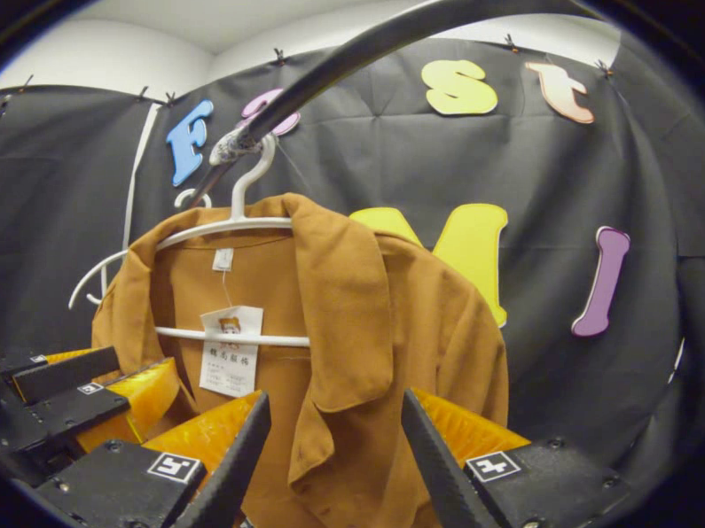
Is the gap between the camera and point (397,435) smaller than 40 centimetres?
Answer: yes
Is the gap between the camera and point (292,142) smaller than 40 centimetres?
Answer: no
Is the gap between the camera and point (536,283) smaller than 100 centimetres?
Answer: yes
